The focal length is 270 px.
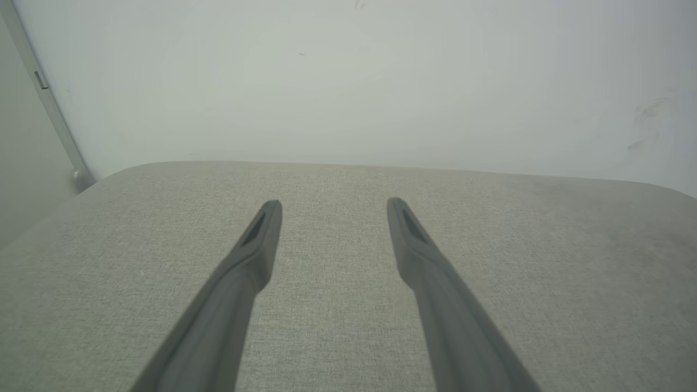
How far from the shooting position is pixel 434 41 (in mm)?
528

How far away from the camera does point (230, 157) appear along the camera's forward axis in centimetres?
65.0

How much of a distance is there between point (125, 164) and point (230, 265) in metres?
0.786

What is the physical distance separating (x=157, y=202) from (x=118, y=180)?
129mm

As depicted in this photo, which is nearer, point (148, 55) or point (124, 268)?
point (124, 268)

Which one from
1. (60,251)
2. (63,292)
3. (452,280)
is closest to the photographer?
(452,280)

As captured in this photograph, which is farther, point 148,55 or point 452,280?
point 148,55

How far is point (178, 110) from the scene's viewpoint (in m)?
0.589

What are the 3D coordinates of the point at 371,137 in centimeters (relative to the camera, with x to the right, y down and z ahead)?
(5.5, -11.5, 62.7)

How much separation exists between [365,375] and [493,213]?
26.6 centimetres

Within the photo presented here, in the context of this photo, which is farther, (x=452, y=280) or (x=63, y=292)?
(x=63, y=292)

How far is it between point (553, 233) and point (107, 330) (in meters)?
0.459

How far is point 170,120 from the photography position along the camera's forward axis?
60.1 cm

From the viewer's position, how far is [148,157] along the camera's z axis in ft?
2.116

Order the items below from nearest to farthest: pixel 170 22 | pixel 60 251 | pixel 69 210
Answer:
pixel 60 251 < pixel 69 210 < pixel 170 22

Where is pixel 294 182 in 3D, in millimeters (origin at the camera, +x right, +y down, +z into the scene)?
(-80, -7, 405)

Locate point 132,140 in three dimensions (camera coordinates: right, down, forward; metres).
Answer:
(-0.514, -0.109, 0.622)

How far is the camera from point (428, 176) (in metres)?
0.446

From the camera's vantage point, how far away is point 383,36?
1.710 ft

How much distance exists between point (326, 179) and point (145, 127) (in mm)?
492

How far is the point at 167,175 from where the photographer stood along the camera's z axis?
415 millimetres

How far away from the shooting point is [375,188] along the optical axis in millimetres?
399

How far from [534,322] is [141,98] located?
2.527 feet
